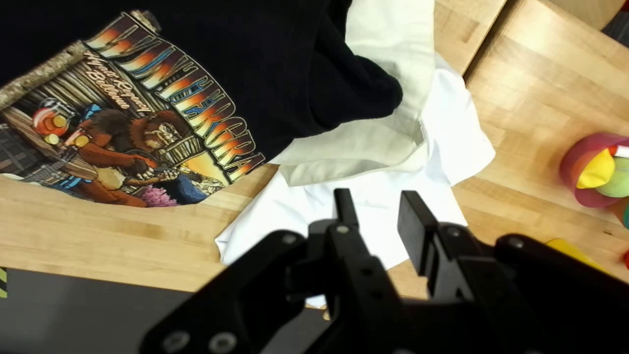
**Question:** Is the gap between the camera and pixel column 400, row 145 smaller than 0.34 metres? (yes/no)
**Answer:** No

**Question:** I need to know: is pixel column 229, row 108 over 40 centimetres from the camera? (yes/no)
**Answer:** No

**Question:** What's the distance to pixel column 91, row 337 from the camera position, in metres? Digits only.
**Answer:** 1.868

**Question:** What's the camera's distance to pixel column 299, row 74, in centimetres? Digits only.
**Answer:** 31.5

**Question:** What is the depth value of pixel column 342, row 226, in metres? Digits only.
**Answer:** 0.131

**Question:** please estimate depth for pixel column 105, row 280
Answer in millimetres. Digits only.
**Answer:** 537

